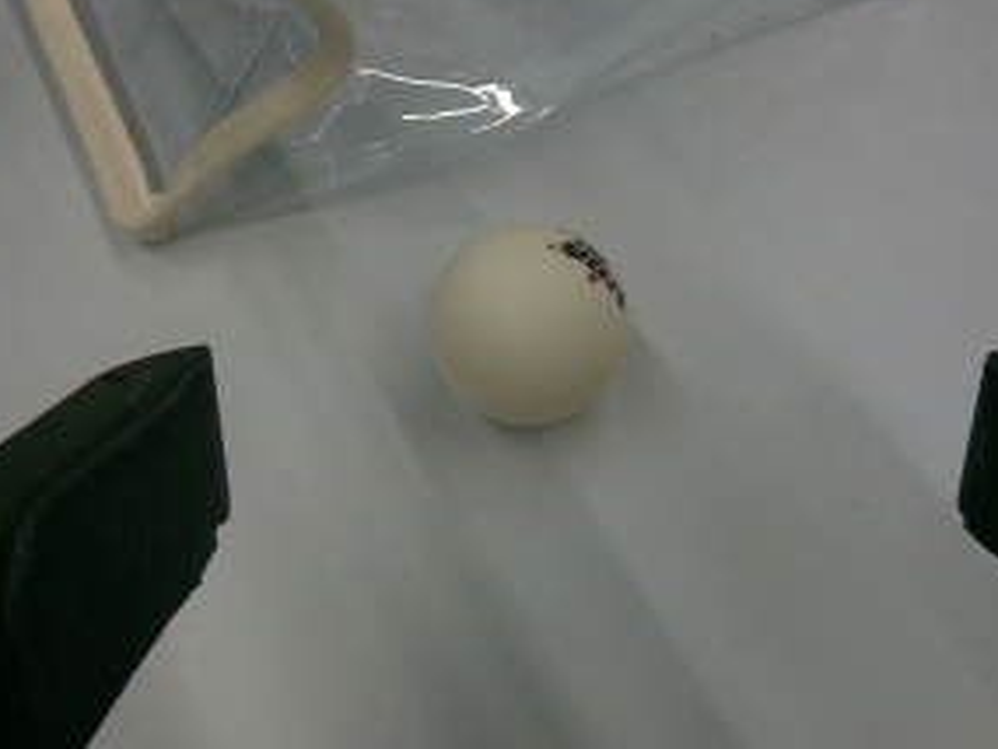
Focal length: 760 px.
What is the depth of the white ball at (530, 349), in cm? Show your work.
Actual span ~ 3.8 cm
Edge pixels: (530, 225), (530, 425)
Span in the image = 425 - 225 = 200 px
Depth = focal length * actual span / span in the image = 760 * 3.8 / 200 = 14.4 cm
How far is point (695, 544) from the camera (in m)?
0.151
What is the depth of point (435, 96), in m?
0.211
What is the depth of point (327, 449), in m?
0.158
